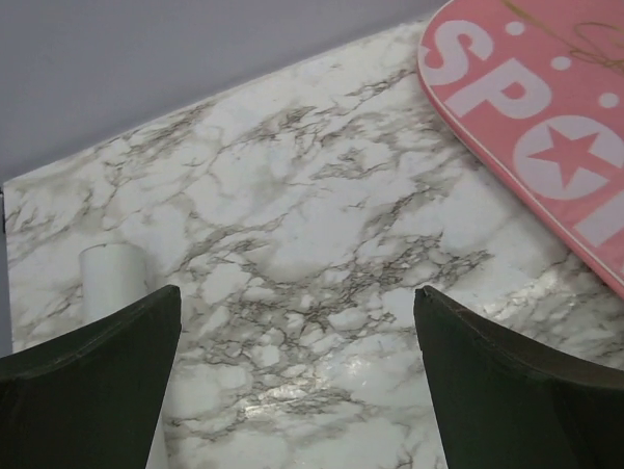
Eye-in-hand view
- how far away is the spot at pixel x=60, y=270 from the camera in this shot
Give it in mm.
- It's roughly 500 millimeters from the lens.
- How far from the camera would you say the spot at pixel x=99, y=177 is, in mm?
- Somewhere near 540 millimeters.
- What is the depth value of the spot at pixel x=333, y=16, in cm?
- It's roughly 51.4 centimeters from the lens.
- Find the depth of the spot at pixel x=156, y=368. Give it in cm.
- Maybe 12.5 centimeters.
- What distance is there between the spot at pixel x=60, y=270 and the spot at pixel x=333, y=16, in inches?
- Around 18.3 inches.
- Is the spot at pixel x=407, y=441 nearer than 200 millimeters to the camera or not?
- No.
